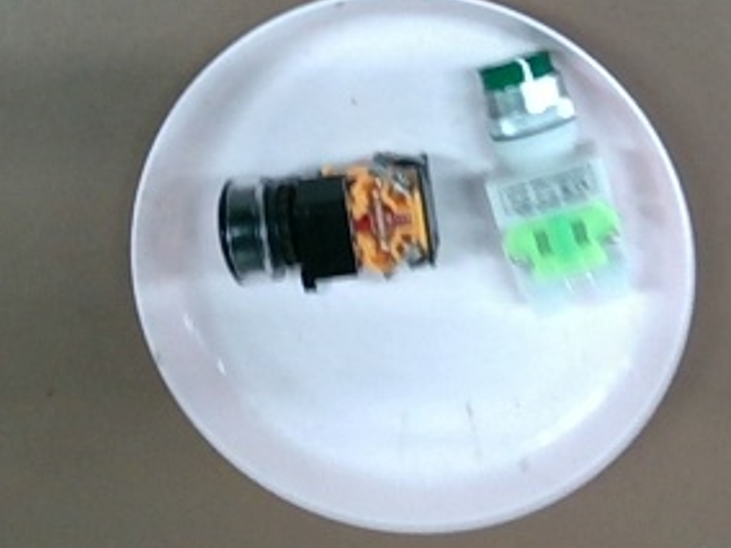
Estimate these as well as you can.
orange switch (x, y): (328, 225)
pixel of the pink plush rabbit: no pink plush rabbit visible
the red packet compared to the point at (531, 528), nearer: red packet not visible
